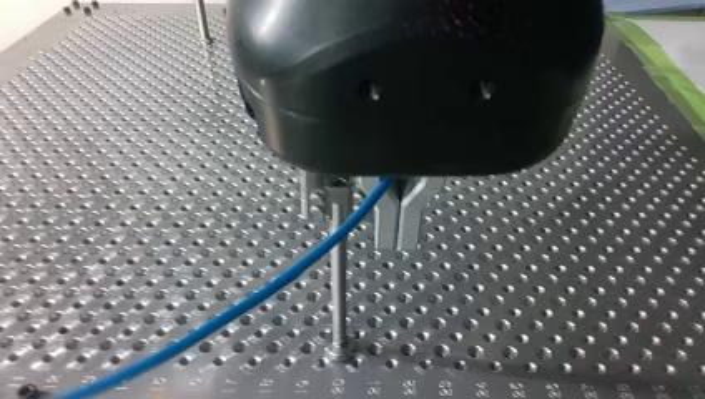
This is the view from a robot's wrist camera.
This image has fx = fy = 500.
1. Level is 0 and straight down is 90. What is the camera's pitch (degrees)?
38
